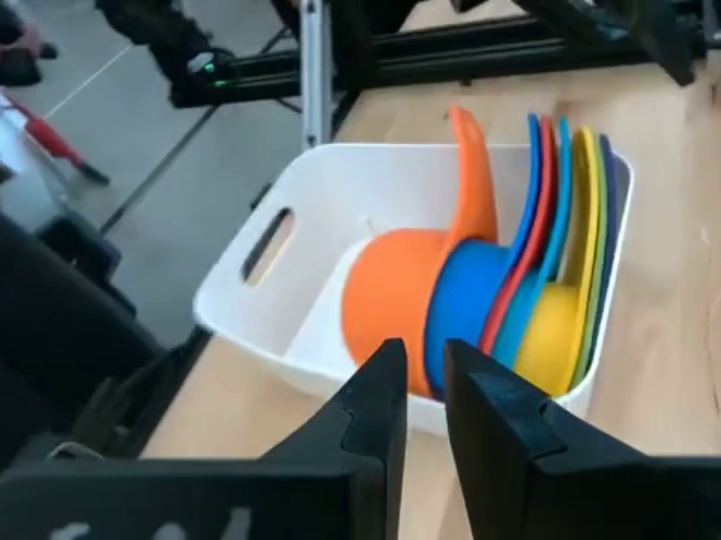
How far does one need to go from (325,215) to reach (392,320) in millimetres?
143

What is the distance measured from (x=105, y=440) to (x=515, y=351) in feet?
0.800

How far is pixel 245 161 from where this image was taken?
211.0 cm

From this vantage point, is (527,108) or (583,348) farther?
(527,108)

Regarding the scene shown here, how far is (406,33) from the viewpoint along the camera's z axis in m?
0.511

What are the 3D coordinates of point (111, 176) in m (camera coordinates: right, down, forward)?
(-1.214, -0.460, 2.442)

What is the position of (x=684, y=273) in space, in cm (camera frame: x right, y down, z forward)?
(17.6, 0.2, 25.6)

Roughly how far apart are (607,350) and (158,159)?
2.486 metres

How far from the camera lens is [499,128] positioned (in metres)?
0.390

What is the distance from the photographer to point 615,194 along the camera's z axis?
203 mm

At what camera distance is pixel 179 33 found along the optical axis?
0.561 meters

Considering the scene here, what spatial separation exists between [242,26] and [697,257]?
3.279 meters

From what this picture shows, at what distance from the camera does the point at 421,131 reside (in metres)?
0.425

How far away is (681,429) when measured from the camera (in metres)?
0.210

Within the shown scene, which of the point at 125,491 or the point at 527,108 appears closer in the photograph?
the point at 125,491

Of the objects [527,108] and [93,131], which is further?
[93,131]

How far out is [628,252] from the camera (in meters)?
0.276
